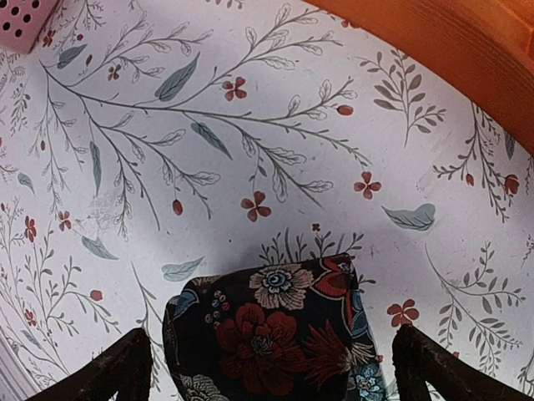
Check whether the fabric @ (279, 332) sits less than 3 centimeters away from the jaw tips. Yep.
